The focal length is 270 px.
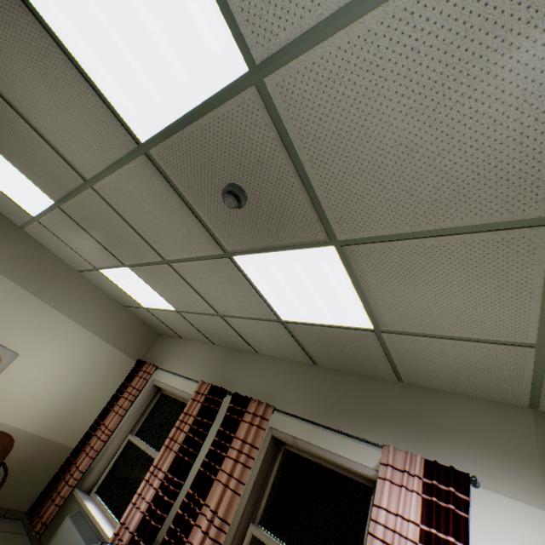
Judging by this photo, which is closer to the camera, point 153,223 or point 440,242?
point 440,242

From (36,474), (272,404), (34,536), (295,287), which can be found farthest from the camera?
(36,474)

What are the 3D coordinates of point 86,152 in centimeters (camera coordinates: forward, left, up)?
(211, 144, 92)

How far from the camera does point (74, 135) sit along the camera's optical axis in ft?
6.59

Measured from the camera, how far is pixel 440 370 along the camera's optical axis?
2.36m

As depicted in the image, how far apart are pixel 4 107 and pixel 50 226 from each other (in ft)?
6.37

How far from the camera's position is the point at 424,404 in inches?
104

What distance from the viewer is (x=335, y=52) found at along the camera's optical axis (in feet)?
3.32

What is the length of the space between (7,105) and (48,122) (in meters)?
0.38

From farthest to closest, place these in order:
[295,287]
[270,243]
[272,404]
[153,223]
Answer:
[272,404] → [153,223] → [295,287] → [270,243]

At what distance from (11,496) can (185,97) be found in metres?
6.07

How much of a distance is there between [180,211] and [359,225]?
140 cm

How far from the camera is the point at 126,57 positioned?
1.37 meters

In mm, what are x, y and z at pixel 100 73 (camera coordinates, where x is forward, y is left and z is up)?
(1507, 949, 1100)

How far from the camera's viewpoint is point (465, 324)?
5.96ft

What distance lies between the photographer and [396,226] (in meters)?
1.47

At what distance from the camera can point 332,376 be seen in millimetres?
3299

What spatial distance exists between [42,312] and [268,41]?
5.22 meters

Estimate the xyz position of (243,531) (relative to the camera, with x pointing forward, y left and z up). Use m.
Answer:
(2.73, 0.29, -2.59)

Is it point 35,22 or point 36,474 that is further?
point 36,474

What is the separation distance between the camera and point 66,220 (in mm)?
3268

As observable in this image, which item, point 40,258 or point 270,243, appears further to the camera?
point 40,258

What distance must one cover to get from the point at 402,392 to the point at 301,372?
122 centimetres
